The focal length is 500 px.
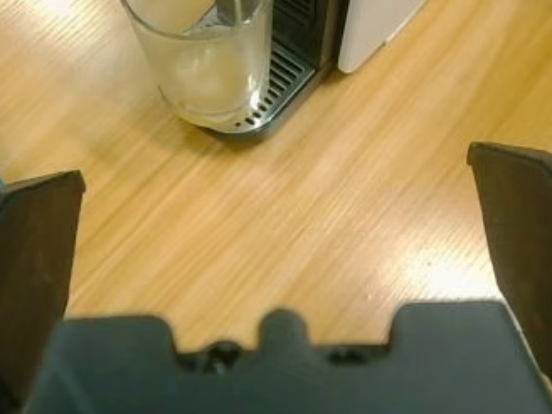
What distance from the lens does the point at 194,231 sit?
0.298 metres

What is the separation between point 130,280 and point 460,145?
22.1 cm

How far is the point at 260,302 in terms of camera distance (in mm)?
284

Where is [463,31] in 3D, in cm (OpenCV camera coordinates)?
(13.2, -12.4, 35.5)

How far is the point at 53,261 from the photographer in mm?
103

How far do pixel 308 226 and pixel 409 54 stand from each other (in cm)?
14.5

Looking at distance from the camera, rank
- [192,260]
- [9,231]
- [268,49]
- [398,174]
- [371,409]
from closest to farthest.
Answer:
[371,409]
[9,231]
[268,49]
[192,260]
[398,174]

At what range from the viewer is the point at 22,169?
1.018 ft

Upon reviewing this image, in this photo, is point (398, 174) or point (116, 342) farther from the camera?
point (398, 174)

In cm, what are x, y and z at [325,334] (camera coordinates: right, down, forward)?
(2.8, 7.1, 27.9)

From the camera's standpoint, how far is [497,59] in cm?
34.7

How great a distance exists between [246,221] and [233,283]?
0.127 feet

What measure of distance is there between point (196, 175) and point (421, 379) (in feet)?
0.890

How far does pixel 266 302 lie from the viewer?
0.932 feet

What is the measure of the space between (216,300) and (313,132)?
0.407 feet

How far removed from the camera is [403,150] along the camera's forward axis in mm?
320

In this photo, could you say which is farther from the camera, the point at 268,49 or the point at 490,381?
the point at 268,49

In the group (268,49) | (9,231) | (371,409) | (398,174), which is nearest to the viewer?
(371,409)

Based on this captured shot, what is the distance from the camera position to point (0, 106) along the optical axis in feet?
1.070

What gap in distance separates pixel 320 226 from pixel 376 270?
0.041 m

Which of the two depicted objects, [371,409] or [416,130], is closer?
[371,409]

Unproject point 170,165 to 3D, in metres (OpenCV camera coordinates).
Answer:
(-0.066, -0.026, 0.313)

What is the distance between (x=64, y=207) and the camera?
0.355ft
